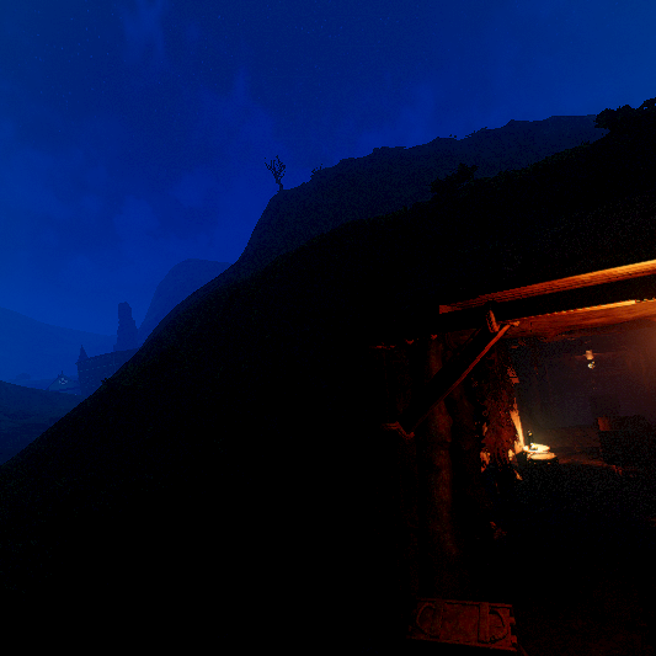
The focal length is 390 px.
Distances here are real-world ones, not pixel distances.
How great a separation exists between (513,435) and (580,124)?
41.1 meters

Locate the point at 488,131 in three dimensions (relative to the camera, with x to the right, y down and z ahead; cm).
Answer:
(1486, -1831, 3650)

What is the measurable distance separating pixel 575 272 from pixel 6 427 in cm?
5669

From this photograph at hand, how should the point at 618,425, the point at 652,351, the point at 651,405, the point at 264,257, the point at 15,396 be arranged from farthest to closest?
the point at 15,396, the point at 264,257, the point at 651,405, the point at 652,351, the point at 618,425

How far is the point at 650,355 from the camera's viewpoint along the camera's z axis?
51.9 ft

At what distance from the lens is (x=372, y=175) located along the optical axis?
114 ft

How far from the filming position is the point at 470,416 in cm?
651

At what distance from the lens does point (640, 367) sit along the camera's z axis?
715 inches

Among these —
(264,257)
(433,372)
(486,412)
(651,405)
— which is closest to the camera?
(433,372)

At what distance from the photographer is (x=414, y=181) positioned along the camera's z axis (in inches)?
1298

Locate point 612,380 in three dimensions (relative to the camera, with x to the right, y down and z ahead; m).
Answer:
(18.02, 3.36, 24.79)

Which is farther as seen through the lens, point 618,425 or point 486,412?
point 618,425

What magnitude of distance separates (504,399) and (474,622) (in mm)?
4572

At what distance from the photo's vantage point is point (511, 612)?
168 inches

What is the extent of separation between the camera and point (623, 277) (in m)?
4.77

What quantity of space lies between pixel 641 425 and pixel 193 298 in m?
29.5

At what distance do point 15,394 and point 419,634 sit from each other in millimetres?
75105

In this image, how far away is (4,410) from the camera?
1939 inches

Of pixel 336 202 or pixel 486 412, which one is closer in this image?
pixel 486 412

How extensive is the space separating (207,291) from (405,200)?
56.6 ft

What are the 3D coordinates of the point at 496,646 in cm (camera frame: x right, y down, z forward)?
(163, 308, 378)

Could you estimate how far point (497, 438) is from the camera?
25.8 feet
